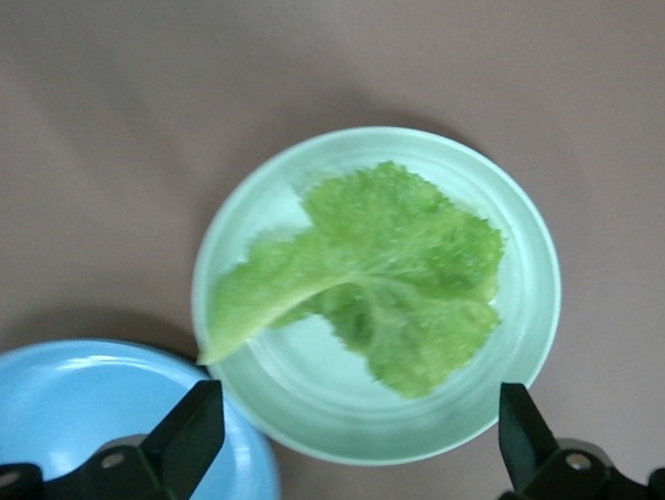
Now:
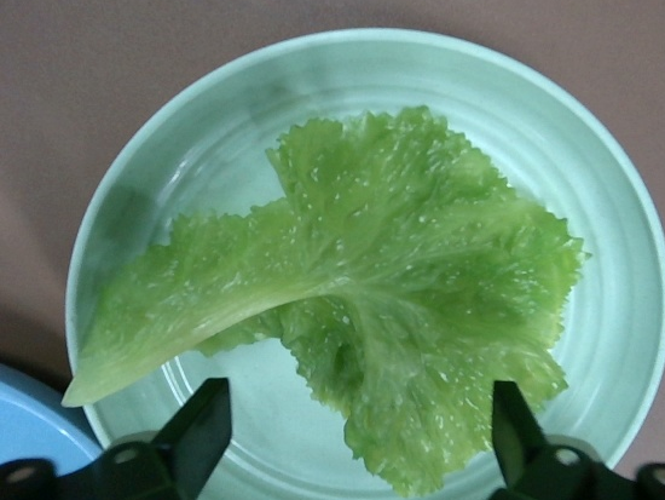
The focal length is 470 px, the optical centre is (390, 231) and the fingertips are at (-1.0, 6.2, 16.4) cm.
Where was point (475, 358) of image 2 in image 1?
[441, 311]
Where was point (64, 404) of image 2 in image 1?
[199, 364]
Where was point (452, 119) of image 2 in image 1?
[409, 166]
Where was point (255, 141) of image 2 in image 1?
[291, 196]
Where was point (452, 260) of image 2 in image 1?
[419, 253]
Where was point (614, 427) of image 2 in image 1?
[537, 346]
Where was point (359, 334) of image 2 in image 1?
[367, 305]
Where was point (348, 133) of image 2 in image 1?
[346, 183]
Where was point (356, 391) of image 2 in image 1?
[369, 340]
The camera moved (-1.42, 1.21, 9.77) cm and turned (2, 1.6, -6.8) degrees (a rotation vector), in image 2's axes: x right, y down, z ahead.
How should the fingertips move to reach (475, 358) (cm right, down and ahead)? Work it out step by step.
Same point in image 1: (441, 311)
Lens distortion: small
Corrected for the turn = (441, 311) rotated by (-2, -1.6, 6.8) degrees = (417, 332)
Parallax in x = 417 − 475 = -58 px
Pixels from centre = 417 − 390 = 27 px
Depth = (focal length × move right − pixels from centre × move ahead) ÷ parallax = (470 × (-1.42) − 27 × 9.77) ÷ (-58) = (-667.4 − 263.79) ÷ (-58) = -931.19 ÷ (-58) = 16.1 cm
Right of the camera = (x − centre x) × depth ÷ focal length = (475 − 390) × 16.1 ÷ 470 = 2.9 cm
Down from the camera = (y − centre y) × depth ÷ focal length = (358 − 231) × 16.1 ÷ 470 = 4.4 cm
Offset = (right, down, depth) − fingertips = (2.9, 4.4, 16.1) − (-1.0, 6.2, 16.4) = (3.9, -1.8, -0.3) cm
Between the fingers? maybe
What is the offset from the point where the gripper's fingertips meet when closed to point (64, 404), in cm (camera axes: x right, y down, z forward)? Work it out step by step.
Same point in image 1: (199, 364)
Lens distortion: small
Corrected for the turn = (199, 364) rotated by (-2, -1.6, 6.8) degrees = (166, 359)
Parallax in x = 166 − 64 = 102 px
Pixels from centre = 166 − 390 = -224 px
Depth = (focal length × move right − pixels from centre × move ahead) ÷ parallax = (470 × (-1.42) − (-224) × 9.77) ÷ 102 = (-667.4 − (-2188.48)) ÷ 102 = 1521.08 ÷ 102 = 14.9 cm
Right of the camera ≈ -10.5 cm
Down from the camera ≈ 5.6 cm
Offset = (right, down, depth) − fingertips = (-10.5, 5.6, 14.9) − (-1.0, 6.2, 16.4) = (-9.5, -0.6, -1.5) cm
Between the fingers? no
